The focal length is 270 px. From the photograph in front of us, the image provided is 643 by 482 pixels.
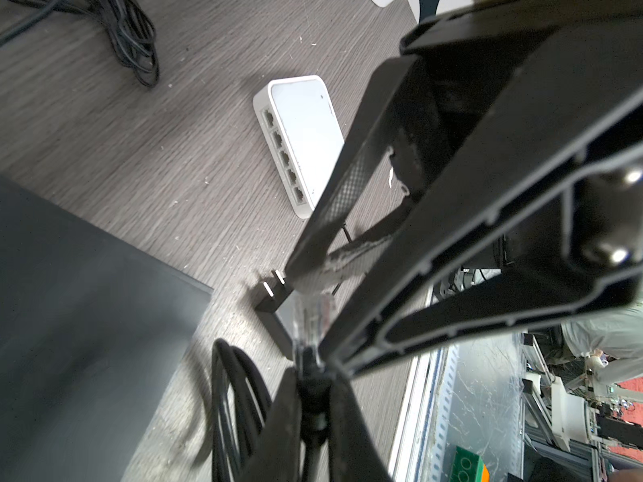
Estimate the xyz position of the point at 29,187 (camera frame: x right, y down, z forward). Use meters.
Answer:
(-0.136, -0.023, 0.120)

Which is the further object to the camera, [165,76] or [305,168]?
[305,168]

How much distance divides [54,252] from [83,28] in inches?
4.58

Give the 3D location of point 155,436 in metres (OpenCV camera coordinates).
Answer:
(-0.092, 0.101, 0.150)

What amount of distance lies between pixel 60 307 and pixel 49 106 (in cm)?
9.4

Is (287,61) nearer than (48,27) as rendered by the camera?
No

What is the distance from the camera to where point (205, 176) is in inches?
7.04

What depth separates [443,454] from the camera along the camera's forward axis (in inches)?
15.03

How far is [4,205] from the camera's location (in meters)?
0.10

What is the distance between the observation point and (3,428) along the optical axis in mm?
96

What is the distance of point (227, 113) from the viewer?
19.3 centimetres

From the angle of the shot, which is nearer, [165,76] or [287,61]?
[165,76]

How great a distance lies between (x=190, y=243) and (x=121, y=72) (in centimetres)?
10.0

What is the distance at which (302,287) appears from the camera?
9.5 centimetres

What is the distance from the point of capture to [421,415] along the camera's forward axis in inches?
13.92

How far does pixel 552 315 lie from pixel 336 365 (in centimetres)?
6.0

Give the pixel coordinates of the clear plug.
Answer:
[311, 312]

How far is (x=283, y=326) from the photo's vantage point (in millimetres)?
186
